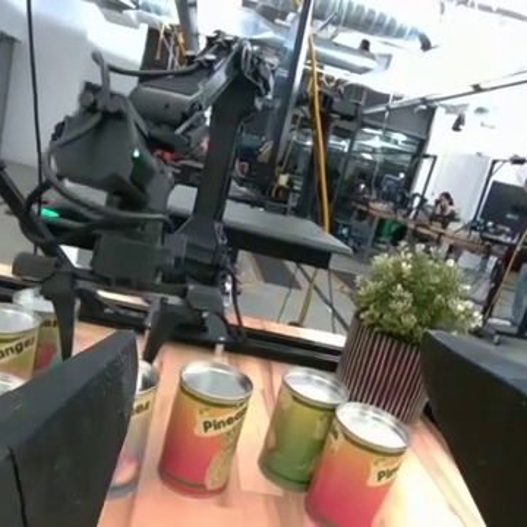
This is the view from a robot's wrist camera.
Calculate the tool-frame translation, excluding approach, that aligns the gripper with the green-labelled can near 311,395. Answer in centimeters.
right by 5.3, then down by 21.1
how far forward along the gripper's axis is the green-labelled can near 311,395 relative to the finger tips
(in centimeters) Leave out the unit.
27.2
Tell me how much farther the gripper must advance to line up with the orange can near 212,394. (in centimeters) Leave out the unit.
23.7
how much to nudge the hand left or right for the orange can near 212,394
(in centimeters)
left by 3.5
